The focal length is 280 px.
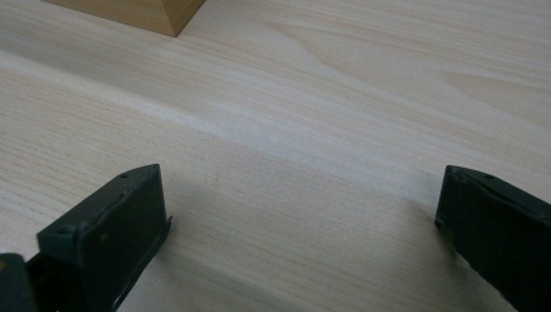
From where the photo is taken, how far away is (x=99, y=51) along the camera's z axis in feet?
0.446

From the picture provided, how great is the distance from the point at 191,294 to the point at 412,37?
15.0 cm

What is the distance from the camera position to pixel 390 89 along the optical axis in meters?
0.127

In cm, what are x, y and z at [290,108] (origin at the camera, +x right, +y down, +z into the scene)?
(0.7, -2.0, 12.2)

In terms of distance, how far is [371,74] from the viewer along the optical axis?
130 millimetres

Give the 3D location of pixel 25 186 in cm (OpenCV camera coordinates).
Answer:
(-9.5, 1.2, 10.6)

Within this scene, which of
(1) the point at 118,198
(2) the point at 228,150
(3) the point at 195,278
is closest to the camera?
(1) the point at 118,198

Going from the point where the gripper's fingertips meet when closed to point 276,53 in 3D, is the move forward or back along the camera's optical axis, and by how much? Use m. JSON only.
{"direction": "forward", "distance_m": 0.023}

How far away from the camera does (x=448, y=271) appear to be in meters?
0.094

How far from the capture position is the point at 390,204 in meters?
0.104

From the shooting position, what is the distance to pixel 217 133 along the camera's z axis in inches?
4.58

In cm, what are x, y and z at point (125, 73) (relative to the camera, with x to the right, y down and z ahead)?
(-6.9, -3.8, 13.0)

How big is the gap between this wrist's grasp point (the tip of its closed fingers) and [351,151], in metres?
0.023

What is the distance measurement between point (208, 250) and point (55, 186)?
6.5 cm

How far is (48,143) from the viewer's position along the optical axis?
114 mm

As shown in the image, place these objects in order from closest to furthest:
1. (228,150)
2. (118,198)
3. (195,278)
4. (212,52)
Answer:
(118,198), (195,278), (228,150), (212,52)

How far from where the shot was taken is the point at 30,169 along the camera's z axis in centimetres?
10.9

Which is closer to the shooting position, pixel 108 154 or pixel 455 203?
pixel 455 203

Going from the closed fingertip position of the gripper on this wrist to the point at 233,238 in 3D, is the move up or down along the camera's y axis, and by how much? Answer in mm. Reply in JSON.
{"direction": "down", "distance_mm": 22}

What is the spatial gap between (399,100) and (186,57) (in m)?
0.100

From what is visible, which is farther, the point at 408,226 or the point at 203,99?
the point at 203,99

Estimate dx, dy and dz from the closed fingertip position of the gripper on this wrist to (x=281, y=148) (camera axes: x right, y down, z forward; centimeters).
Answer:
(-0.6, -0.9, 0.1)

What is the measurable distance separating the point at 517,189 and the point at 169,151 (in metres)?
0.111

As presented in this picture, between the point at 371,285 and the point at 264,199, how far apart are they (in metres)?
0.046

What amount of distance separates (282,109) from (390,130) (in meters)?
0.046

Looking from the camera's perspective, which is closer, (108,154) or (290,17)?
(108,154)

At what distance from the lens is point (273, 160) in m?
0.111
